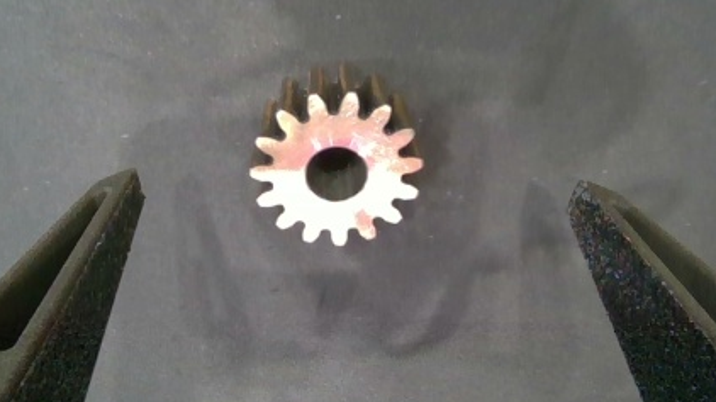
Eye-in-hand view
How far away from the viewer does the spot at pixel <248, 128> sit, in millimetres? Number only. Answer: 153
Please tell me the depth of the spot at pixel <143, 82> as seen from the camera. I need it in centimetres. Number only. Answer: 14.4
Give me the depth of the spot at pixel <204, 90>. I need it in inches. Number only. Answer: 5.8
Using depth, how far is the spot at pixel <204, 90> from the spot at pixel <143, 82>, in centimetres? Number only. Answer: 1.6
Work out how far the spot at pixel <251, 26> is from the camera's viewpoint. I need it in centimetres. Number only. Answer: 13.9
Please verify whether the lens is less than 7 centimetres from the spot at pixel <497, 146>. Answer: No
